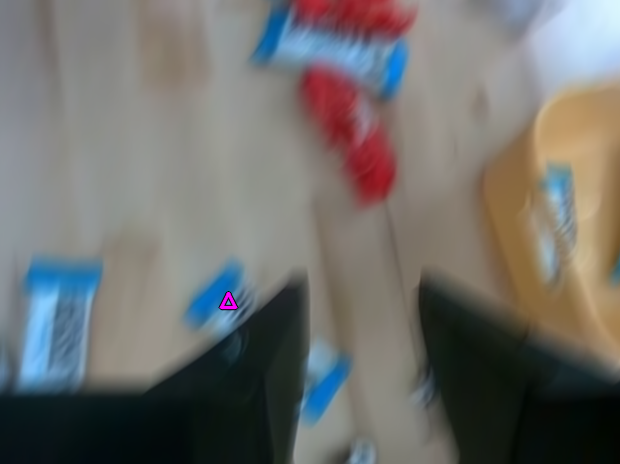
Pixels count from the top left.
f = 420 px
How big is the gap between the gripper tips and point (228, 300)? Measured from the fingertips, point (228, 300) is 0.143 metres away.
